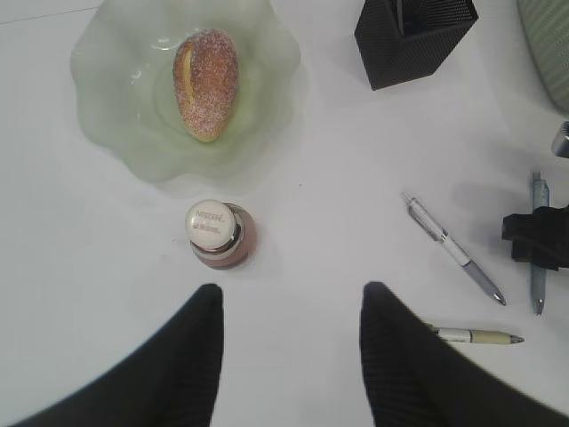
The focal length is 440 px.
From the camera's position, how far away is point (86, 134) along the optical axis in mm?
411

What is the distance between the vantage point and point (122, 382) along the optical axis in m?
0.073

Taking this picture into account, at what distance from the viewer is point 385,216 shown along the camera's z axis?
460 mm

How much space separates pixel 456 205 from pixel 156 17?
37.1 centimetres

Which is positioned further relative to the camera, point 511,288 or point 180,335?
point 511,288

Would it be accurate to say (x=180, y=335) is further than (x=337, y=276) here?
No

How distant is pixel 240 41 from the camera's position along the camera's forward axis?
0.474 m

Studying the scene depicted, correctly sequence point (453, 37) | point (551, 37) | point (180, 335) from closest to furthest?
point (180, 335) < point (453, 37) < point (551, 37)

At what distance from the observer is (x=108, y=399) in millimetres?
68

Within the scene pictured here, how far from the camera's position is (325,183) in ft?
1.525

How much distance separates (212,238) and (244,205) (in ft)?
0.570

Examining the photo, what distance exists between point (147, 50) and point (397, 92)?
27.6 centimetres

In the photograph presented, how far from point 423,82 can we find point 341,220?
0.594ft

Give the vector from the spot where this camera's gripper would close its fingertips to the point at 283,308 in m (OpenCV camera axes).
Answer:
(-0.004, 0.078, 0.320)

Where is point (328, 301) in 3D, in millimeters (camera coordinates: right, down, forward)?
(44, 103, 443)

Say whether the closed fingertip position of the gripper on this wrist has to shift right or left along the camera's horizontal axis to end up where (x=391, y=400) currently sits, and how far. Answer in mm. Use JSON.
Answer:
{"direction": "right", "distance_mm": 20}

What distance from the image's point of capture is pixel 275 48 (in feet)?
1.464

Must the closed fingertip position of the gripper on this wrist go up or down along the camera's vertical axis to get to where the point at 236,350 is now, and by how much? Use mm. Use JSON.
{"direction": "down", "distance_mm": 118}

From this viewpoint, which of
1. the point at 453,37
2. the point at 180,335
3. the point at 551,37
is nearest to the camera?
the point at 180,335

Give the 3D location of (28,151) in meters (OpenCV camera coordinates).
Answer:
(-0.269, -0.050, 0.463)

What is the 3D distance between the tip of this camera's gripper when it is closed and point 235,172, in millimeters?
319

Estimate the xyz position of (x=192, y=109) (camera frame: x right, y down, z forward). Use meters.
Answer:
(-0.089, -0.086, 0.420)

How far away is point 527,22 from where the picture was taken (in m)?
0.483

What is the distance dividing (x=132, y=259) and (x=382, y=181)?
272mm

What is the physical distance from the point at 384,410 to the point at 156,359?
0.052 metres

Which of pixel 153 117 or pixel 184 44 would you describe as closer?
pixel 184 44

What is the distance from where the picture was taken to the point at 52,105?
0.473 m
